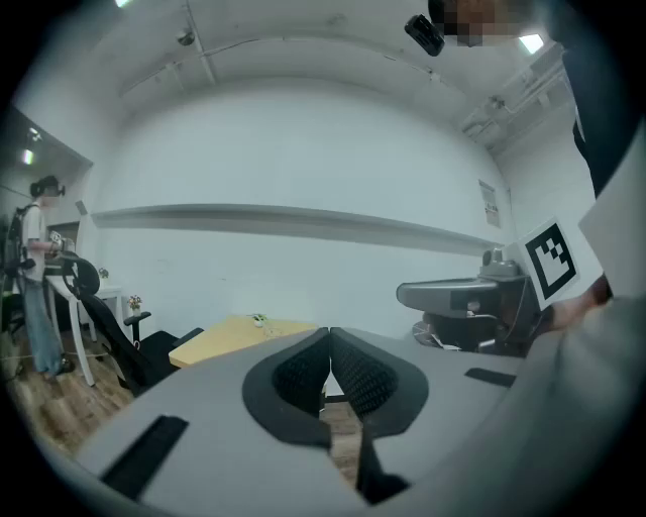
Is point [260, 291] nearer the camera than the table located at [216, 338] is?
Nope

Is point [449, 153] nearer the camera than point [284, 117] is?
Nope

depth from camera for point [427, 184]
Around 1.091 meters

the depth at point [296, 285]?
Around 1.057 meters

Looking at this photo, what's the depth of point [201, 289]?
Around 0.954 meters

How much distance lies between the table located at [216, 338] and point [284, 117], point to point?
Around 1.607 meters

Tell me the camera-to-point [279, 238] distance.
Around 1.071 meters

